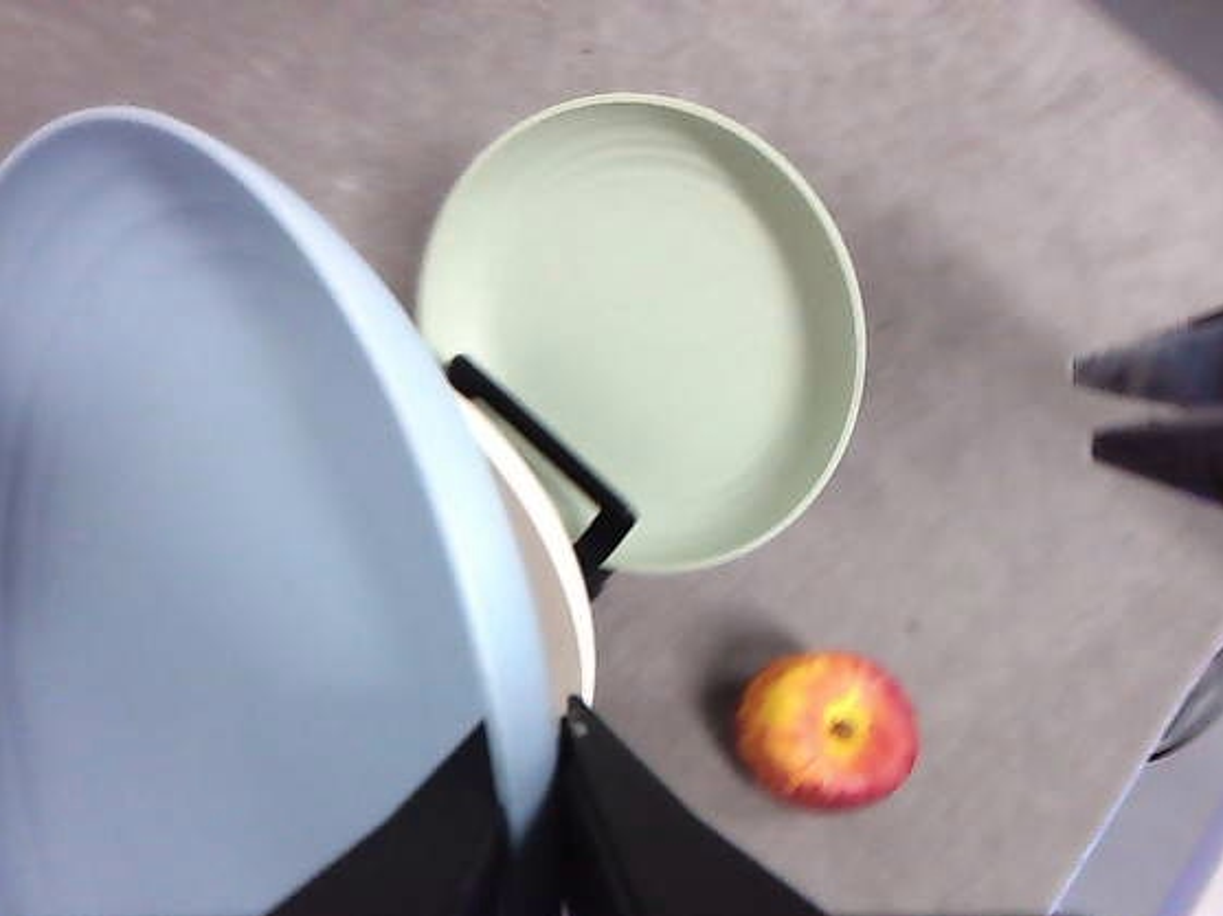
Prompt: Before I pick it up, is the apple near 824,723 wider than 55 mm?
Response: Yes.

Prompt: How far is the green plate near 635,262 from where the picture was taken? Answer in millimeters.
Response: 426 mm.

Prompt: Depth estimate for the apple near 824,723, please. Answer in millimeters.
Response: 449 mm.

